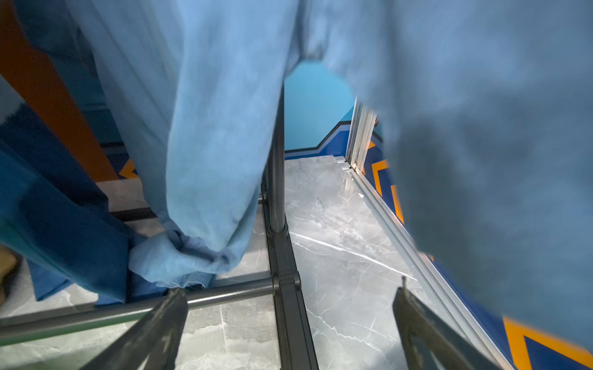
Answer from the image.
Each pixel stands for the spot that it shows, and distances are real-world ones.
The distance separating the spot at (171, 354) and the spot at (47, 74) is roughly 51.7cm.
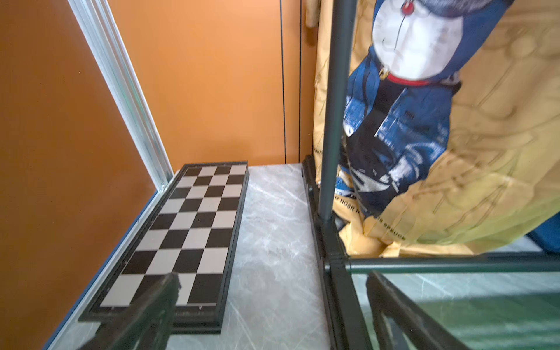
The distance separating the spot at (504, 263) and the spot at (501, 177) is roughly 16.6cm.
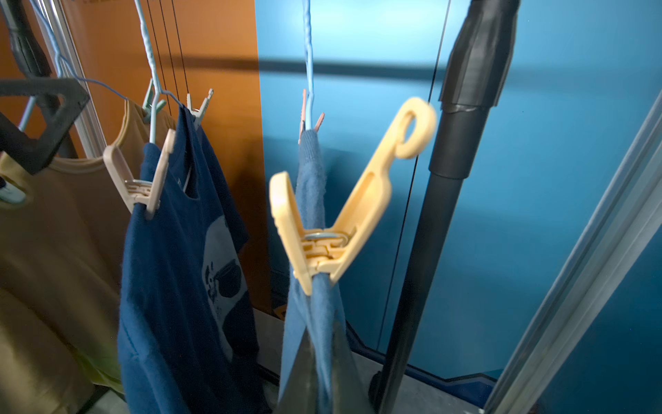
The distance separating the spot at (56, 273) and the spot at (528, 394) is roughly 76.3cm.
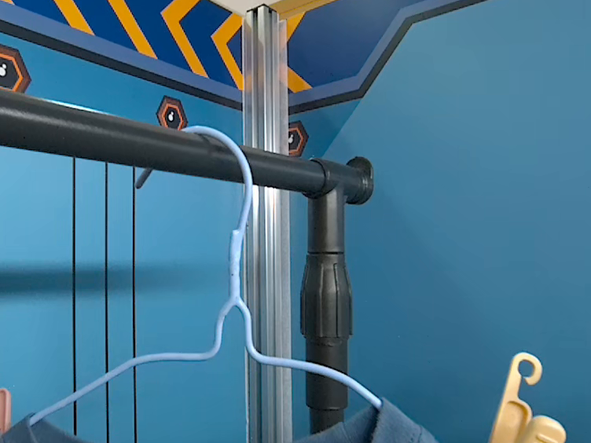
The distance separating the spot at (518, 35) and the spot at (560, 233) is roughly 18.4cm.
